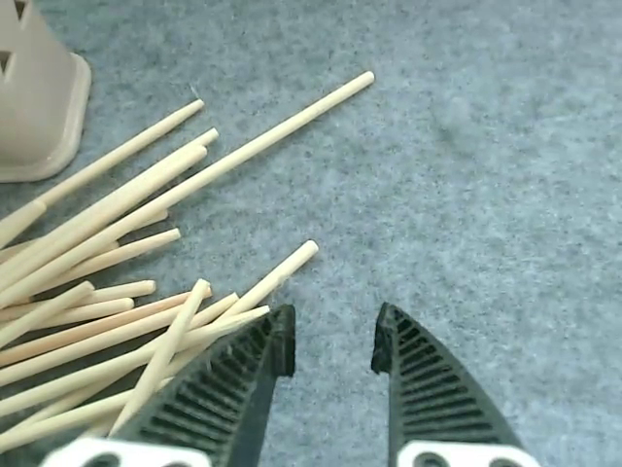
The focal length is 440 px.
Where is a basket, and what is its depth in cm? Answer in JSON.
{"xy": [34, 108], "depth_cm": 16.9}
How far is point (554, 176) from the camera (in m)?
0.181
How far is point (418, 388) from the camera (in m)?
0.094
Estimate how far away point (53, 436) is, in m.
0.151
